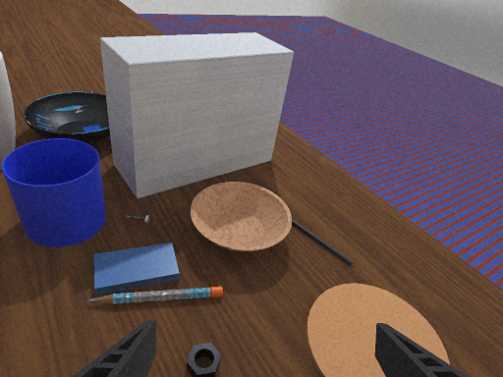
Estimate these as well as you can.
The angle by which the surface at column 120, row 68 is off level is 90 deg.
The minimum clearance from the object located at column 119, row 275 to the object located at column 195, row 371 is 6.1 centimeters.
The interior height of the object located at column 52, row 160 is 5.8 centimeters.
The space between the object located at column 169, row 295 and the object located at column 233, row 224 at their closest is 2.9 centimeters.
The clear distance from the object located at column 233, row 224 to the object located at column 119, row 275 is 2.5 centimeters.
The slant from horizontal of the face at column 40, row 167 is 89 deg.
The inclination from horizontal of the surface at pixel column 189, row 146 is 90 deg.
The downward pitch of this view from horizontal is 37 deg.
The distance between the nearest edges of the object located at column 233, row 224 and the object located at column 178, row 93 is 4.1 centimeters.
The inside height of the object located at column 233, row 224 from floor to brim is 2.0 centimeters.
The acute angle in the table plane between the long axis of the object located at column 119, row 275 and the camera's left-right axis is 20 deg.
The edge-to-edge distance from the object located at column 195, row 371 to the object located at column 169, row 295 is 4.0 centimeters.
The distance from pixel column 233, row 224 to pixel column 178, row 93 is 12.8 centimeters.
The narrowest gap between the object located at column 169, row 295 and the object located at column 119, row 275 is 0.5 centimeters.
